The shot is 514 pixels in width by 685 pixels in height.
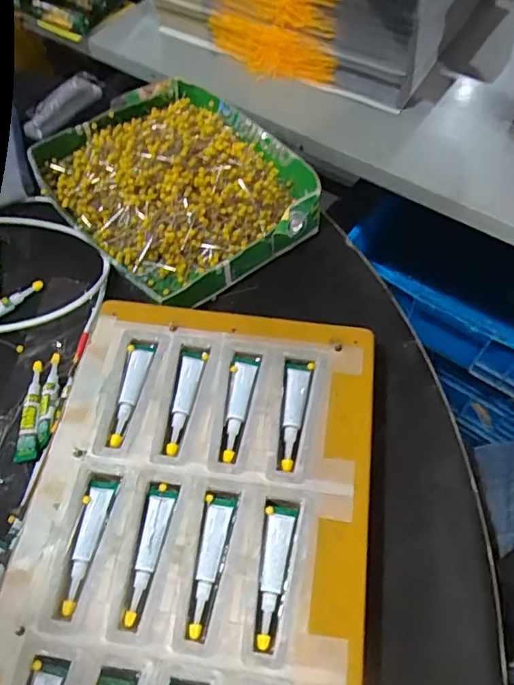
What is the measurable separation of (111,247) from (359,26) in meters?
0.361

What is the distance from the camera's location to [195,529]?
0.366 meters

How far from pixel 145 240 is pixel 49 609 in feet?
1.054

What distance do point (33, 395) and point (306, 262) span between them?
0.915 feet

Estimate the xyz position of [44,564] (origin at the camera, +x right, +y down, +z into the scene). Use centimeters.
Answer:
(-13.7, 14.3, 35.3)

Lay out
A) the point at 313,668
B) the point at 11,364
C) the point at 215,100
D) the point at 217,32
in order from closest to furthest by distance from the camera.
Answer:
the point at 313,668
the point at 11,364
the point at 215,100
the point at 217,32

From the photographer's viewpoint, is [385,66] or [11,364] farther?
[385,66]

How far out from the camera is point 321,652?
0.327 m

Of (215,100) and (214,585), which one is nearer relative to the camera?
(214,585)

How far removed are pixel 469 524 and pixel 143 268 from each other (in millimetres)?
356

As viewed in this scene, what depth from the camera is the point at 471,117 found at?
2.079 feet

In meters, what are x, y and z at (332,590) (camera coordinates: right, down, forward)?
(0.048, 0.156, 0.345)

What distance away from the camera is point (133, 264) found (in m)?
0.525

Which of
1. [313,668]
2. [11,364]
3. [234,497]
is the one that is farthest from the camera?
[11,364]

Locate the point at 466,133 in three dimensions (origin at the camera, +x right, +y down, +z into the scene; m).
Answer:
(0.244, -0.244, 0.638)

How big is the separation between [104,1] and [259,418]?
66.0cm

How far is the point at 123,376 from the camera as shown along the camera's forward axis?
0.427 metres

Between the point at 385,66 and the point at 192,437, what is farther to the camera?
the point at 385,66

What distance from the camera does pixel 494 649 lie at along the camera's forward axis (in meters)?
0.377

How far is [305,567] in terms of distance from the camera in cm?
35.2

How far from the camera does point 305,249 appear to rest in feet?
1.783

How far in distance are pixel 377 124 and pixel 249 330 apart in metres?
0.368

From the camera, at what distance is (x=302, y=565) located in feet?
1.158
